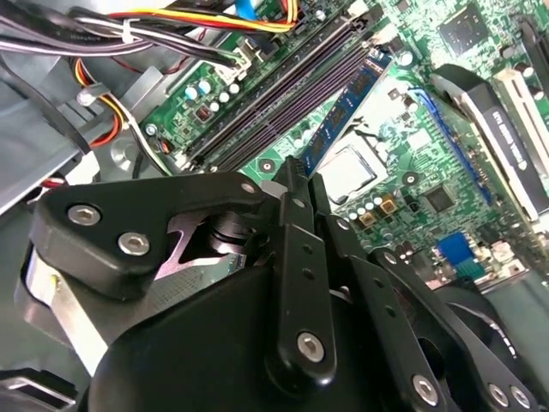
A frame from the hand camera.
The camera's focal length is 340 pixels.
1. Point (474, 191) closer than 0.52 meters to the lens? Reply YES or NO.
YES.
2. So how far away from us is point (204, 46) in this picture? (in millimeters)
Around 167 millimeters.
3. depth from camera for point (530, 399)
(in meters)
0.084 meters from the camera.
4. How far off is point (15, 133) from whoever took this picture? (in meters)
Close to 0.160 meters.
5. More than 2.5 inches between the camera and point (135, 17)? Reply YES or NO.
YES.
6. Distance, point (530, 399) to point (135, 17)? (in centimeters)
It comes to 19.7 centimeters.
